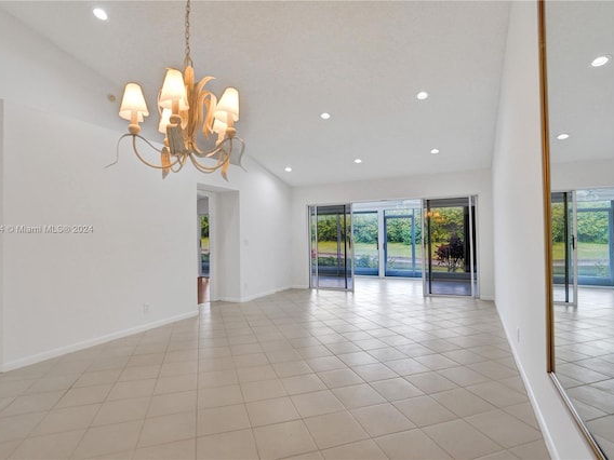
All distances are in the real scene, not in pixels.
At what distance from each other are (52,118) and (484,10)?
483cm

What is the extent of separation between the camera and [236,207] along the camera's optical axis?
6660mm

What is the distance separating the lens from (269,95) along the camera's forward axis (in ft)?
15.4

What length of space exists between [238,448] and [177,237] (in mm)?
3901

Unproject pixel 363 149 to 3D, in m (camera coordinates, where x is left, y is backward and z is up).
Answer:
(-1.10, -6.13, 1.57)

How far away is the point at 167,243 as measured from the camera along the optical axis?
5045mm

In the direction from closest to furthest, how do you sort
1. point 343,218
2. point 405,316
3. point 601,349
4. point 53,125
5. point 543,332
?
point 601,349 < point 543,332 < point 53,125 < point 405,316 < point 343,218

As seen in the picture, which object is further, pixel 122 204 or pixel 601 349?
pixel 122 204

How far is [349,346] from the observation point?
3.91 meters

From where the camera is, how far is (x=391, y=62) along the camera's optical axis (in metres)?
3.84

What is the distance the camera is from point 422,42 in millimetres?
3519

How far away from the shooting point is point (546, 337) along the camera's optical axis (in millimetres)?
1849

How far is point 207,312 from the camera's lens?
5.77 meters

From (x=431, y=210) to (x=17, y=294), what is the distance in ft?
23.5

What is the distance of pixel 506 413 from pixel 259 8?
168 inches

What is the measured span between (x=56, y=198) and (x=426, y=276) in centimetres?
684

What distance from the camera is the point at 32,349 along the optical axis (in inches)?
135

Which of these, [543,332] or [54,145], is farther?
[54,145]

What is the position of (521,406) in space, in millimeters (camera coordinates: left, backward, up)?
(-1679, -2496, -1386)

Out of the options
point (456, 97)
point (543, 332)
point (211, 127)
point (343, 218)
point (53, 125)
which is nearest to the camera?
point (543, 332)

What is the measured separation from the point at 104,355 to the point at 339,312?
3610 mm

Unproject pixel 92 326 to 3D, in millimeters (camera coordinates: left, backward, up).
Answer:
(2766, -3980, -1246)

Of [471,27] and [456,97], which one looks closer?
[471,27]
